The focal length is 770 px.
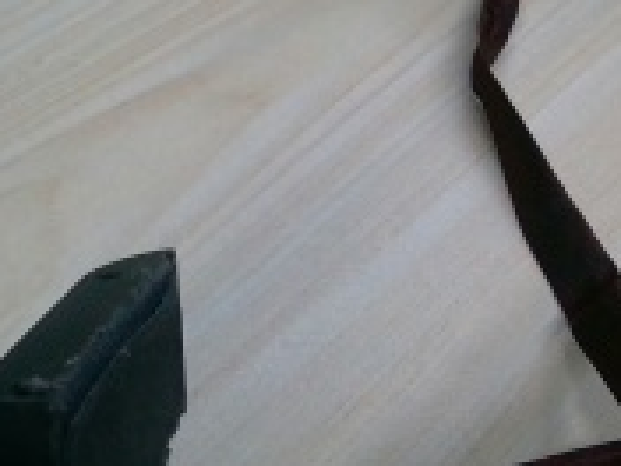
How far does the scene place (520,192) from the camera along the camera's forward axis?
17.4cm

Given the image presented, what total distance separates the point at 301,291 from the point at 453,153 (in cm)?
5.2

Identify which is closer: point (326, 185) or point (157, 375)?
point (157, 375)

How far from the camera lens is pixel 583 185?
179 millimetres

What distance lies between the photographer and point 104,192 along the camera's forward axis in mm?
179

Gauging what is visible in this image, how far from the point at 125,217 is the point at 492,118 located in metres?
0.09

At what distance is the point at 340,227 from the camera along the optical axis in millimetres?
173

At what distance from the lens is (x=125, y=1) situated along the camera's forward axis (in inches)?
8.28

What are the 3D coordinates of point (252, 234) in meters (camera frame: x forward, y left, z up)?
(0.173, 0.013, 0.000)

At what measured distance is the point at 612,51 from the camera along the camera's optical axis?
7.92 inches

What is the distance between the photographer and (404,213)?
17.5 centimetres

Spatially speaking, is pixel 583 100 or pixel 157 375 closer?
pixel 157 375

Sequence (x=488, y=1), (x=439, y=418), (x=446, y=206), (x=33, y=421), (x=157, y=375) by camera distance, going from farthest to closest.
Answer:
(x=488, y=1) > (x=446, y=206) > (x=439, y=418) > (x=157, y=375) > (x=33, y=421)

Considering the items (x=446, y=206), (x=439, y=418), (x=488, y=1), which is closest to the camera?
(x=439, y=418)

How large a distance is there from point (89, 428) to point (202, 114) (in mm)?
127

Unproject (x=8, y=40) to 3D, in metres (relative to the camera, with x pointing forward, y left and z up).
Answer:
(0.203, 0.077, 0.049)

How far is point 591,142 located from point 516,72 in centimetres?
2.8

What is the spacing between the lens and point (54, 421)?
0.220 feet

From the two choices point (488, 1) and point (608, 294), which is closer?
point (608, 294)

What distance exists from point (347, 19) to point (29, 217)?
0.314 feet

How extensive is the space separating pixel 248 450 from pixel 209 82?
0.308 ft

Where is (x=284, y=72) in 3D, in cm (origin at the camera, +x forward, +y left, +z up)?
(19.7, 0.6, 4.1)

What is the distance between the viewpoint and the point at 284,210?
6.93 inches
